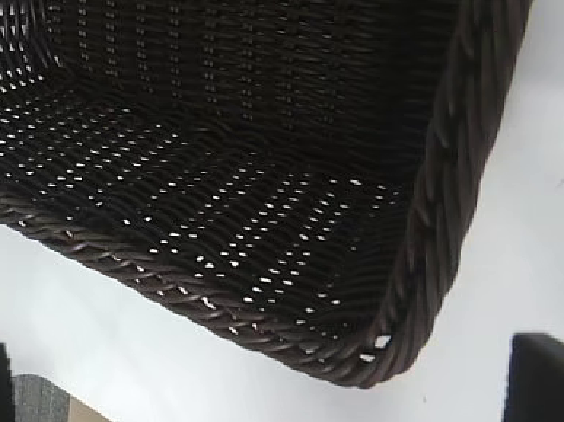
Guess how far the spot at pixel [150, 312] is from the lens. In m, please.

0.394 m

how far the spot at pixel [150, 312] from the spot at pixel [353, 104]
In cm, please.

15.9 cm

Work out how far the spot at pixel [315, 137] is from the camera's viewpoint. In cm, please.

32.9 cm

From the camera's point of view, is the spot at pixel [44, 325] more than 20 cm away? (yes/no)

yes

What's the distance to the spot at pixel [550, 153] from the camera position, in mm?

292 mm

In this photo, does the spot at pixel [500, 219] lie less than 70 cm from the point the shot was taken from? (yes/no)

yes

